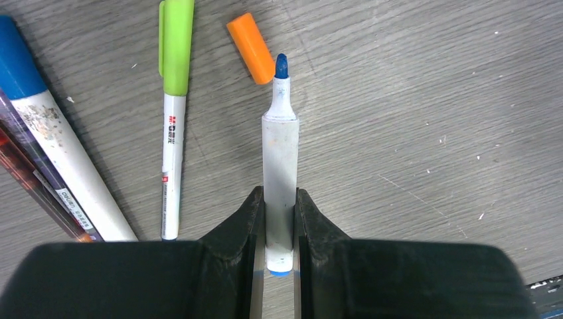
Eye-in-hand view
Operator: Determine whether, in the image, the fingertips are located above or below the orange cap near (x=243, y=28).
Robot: In the image, the fingertips are below the orange cap near (x=243, y=28).
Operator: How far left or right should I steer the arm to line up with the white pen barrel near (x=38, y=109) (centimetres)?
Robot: 10.5 centimetres to the left, approximately.
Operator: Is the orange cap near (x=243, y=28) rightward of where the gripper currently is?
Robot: no
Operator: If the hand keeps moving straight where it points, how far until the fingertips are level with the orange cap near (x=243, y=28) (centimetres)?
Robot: The orange cap near (x=243, y=28): 4.1 centimetres.
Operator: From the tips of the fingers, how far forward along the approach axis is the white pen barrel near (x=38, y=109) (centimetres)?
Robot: The white pen barrel near (x=38, y=109): 1.5 centimetres.
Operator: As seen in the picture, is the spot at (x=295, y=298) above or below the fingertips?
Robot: In the picture, the spot at (x=295, y=298) is below the fingertips.
